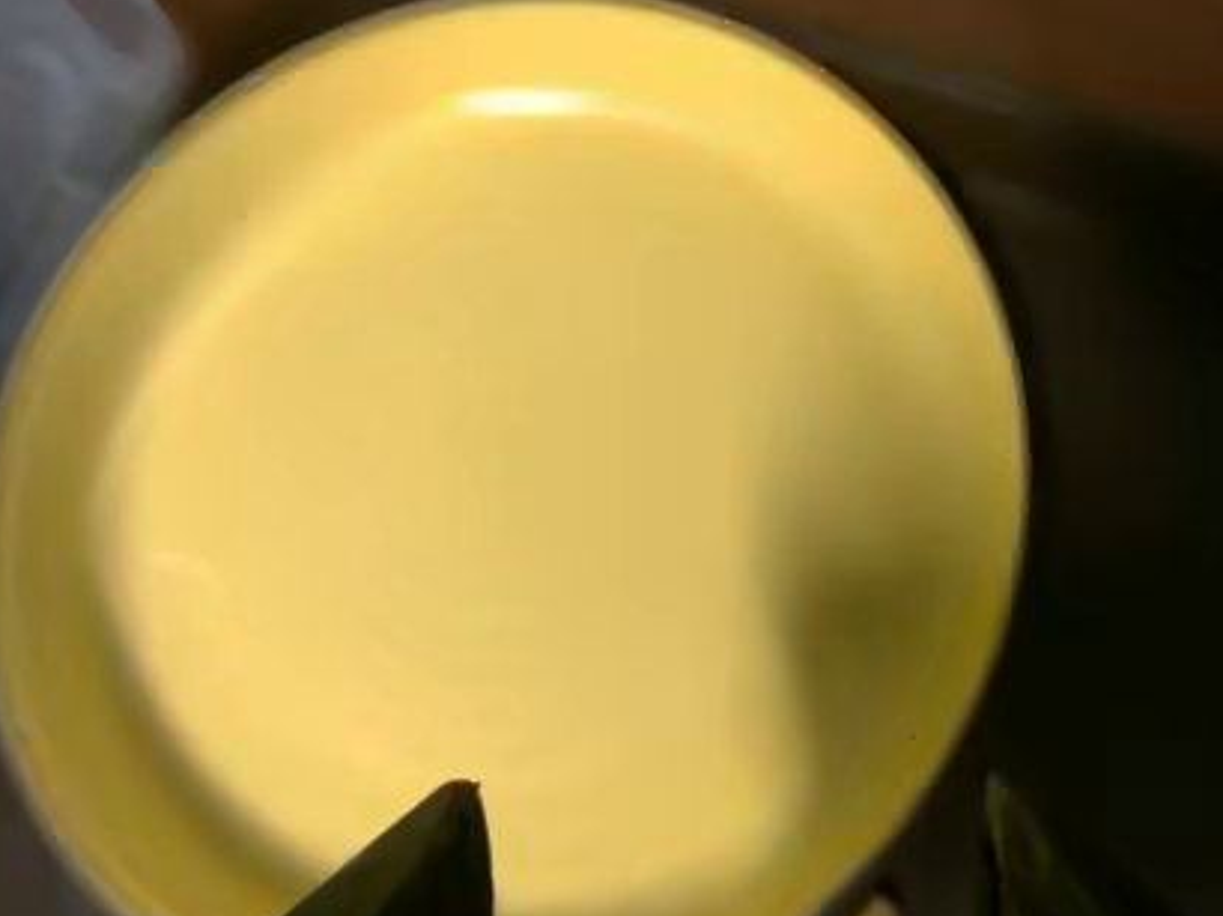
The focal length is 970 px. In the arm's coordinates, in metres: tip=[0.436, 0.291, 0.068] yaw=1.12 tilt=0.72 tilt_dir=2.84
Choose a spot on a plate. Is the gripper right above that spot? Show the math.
Plate: pixel (517, 455)
Where the gripper would land: (769, 834)
Gap right in the picture ≈ -0.047 m
Gap up in the picture ≈ 0.068 m
Picture right, in the arm's axes = (cos(yaw), sin(yaw)) = (cos(1.12), sin(1.12)) = (0.436, 0.900)
Picture up, in the arm's axes = (-sin(yaw), cos(yaw)) = (-0.900, 0.436)
Move = gap right × picture right + gap up × picture up = -0.047 × (0.436, 0.900) + 0.068 × (-0.900, 0.436) = (-0.082, -0.013) m
New position = tip + move = (0.436, 0.291) + (-0.082, -0.013) = (0.354, 0.278) m
Length of the move = √((-0.082)² + (-0.013)²) = 0.083 m
Lined up (within 0.02 m)? 0.083 ≥ 0.02, so no
